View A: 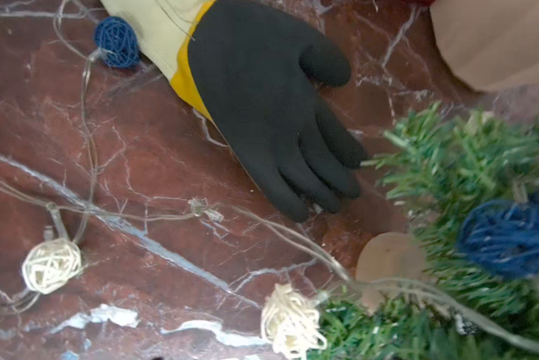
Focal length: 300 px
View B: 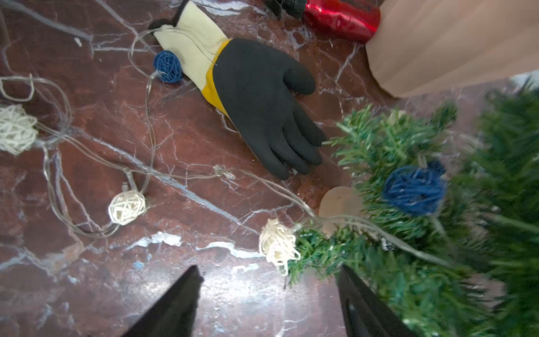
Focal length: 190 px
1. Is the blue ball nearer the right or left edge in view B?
left
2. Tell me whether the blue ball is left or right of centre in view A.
left
